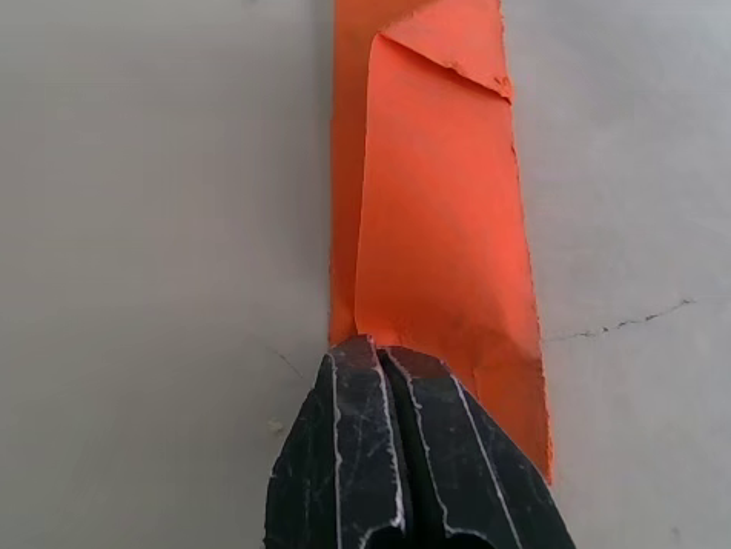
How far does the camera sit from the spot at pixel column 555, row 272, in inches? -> About 5 in.
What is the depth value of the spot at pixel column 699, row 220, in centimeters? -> Looks like 16 cm.
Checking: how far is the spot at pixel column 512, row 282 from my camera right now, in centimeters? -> That's 12 cm.
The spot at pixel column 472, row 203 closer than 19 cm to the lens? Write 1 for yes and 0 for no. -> 1
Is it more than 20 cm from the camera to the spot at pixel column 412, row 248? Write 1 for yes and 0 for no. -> 0
